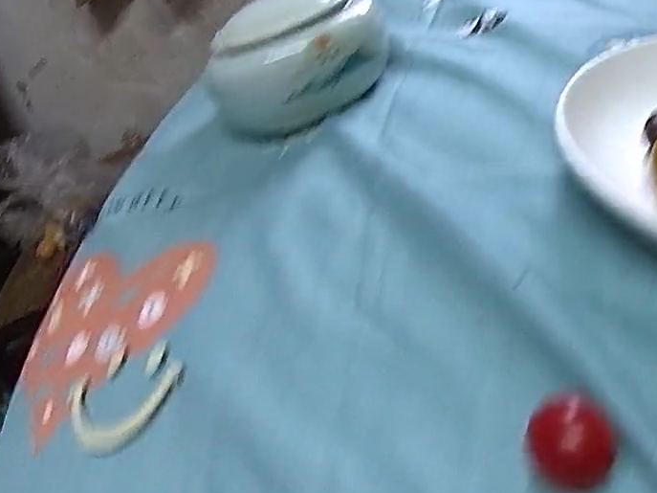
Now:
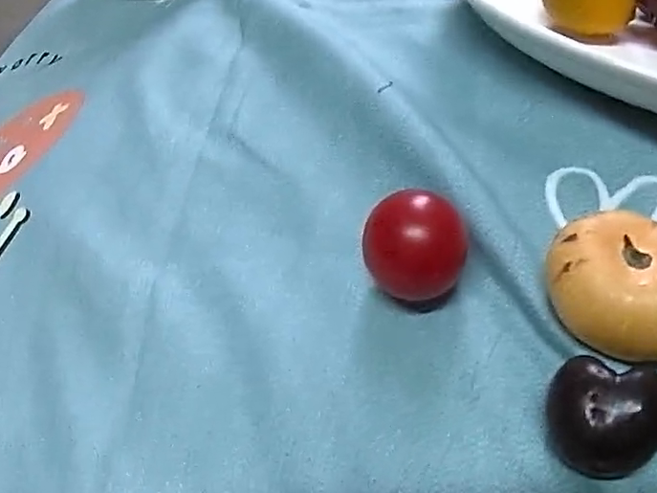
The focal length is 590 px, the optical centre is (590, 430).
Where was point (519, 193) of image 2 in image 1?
[652, 382]
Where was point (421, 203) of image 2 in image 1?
[574, 405]
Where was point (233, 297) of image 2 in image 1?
[410, 479]
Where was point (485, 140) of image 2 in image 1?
[616, 326]
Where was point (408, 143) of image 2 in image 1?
[551, 334]
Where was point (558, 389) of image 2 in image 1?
out of view
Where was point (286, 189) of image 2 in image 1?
[443, 374]
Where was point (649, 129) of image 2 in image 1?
out of view
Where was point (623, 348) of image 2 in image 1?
out of view
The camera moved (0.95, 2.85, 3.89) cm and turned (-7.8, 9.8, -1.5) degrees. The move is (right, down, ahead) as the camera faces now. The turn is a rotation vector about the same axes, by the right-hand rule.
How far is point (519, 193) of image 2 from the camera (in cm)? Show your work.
In image 1: (652, 382)
Lens distortion: too large to triangulate
Depth by eye ≈ 18.2 cm
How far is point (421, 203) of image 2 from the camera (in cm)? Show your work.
In image 1: (574, 405)
Lens distortion: too large to triangulate
Depth by eye ≈ 14.6 cm
